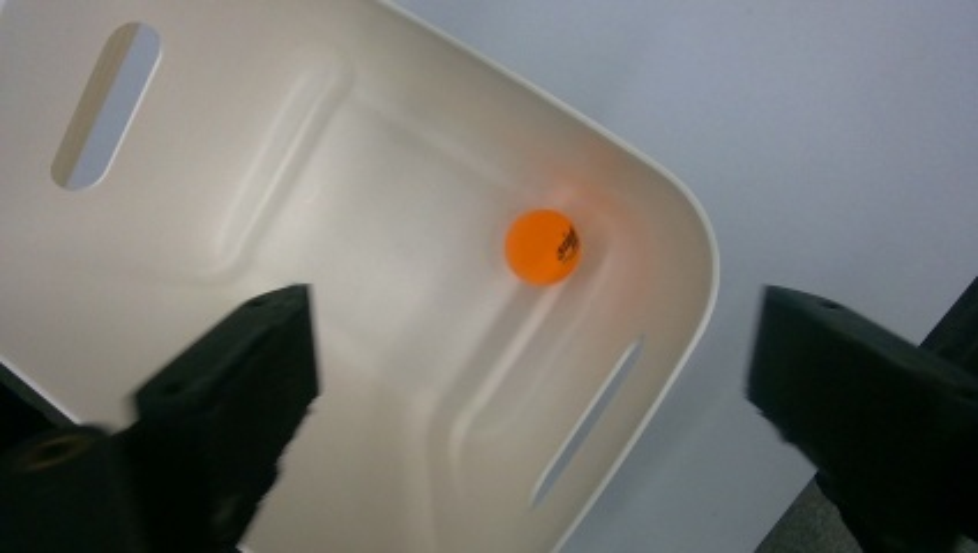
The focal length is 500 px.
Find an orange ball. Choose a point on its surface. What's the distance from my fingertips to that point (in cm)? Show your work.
Where the fingertips would meet: pixel (531, 310), depth ≈ 11.4 cm
Orange ball: pixel (540, 238), depth ≈ 28.9 cm
Ahead = object depth − fingertip depth = 28.9 − 11.4 = 17.5 cm
Right of the fingertips ≈ 2.0 cm
Down from the fingertips ≈ -3.0 cm
Straight-line distance = √(ahead² + right² + down²) = √(17.5² + 2.0² + (-3.0)²) = 17.9 cm
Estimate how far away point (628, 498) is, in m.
0.304
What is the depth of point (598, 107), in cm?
28.7
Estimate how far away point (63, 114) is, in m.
0.211
